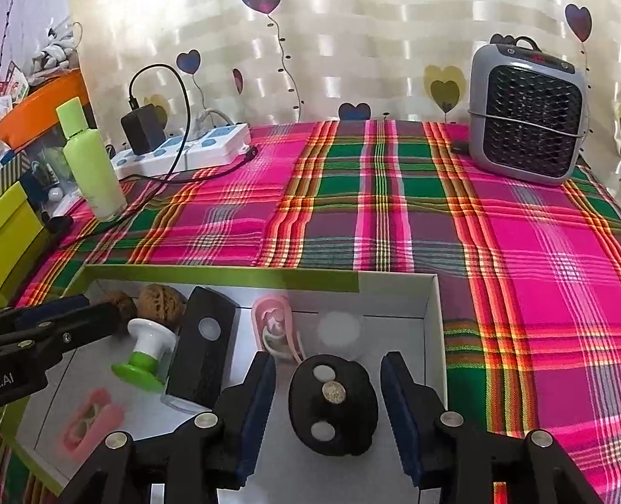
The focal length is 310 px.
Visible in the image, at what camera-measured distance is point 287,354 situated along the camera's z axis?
0.14 meters

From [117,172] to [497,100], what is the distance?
1.582ft

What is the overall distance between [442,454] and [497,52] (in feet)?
0.95

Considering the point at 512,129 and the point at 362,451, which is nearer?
the point at 362,451

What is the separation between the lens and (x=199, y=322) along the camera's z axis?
0.496 feet

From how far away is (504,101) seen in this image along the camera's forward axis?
212 millimetres

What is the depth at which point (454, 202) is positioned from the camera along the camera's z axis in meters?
0.24

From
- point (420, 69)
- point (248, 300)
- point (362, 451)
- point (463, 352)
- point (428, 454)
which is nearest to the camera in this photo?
point (428, 454)

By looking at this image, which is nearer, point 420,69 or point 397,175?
point 397,175

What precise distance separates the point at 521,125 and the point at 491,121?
28mm

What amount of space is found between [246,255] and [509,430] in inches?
7.81

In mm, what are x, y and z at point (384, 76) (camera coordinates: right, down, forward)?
(102, -255, 387)

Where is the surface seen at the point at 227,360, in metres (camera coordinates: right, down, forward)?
(-0.046, 0.058, 0.158)

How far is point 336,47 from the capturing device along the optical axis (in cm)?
36.4

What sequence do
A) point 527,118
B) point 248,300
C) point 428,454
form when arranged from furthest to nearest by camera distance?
point 527,118 > point 248,300 > point 428,454

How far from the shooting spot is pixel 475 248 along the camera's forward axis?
193 mm

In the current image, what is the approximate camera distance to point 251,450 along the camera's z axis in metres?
0.07

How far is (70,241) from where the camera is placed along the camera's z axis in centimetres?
30.5

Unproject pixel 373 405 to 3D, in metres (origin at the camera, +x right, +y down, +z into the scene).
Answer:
(0.027, 0.066, 0.120)

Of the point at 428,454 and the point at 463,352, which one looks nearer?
the point at 428,454

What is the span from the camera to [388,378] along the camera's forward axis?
0.10 m

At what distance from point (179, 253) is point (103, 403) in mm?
135

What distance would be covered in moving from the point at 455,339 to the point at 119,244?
0.30m
